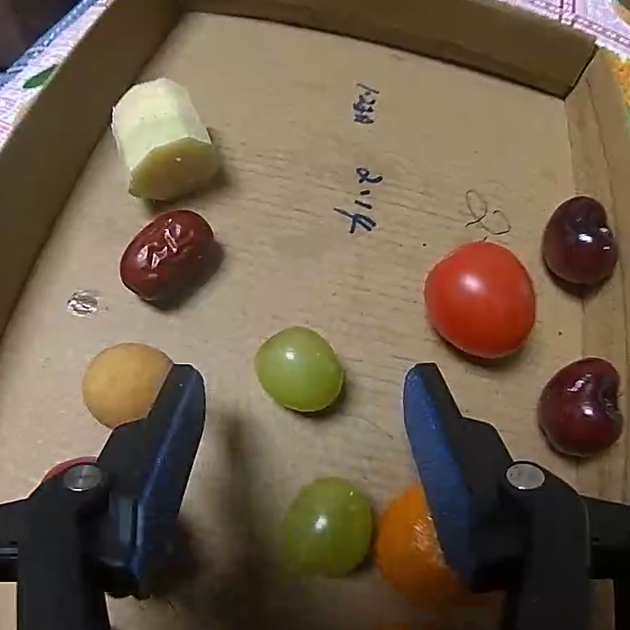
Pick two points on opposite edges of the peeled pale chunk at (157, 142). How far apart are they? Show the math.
Real size ≈ 3.0 cm
Endpoints: (118, 154), (207, 127)
Size in pixels = √((207 - 118)² + (154 - 127)²) = 93 px
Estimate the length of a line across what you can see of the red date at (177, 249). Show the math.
Real size ≈ 3.1 cm
Endpoints: (134, 293), (206, 222)
Size in pixels = √((206 - 134)² + (293 - 222)²) = 101 px
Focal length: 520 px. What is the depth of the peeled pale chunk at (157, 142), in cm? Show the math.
Depth = focal length · real size / size in pixels = 520 · 3.0 / 93 = 16.8 cm
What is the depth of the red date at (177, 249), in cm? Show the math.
Depth = focal length · real size / size in pixels = 520 · 3.1 / 101 = 16.0 cm
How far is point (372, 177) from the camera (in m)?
0.186
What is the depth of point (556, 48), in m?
0.200
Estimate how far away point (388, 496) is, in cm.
13.3
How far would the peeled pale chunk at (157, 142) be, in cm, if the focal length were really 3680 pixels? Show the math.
Depth = focal length · real size / size in pixels = 3680 · 3.0 / 93 = 118.7 cm
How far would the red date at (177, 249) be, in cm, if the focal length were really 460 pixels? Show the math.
Depth = focal length · real size / size in pixels = 460 · 3.1 / 101 = 14.1 cm
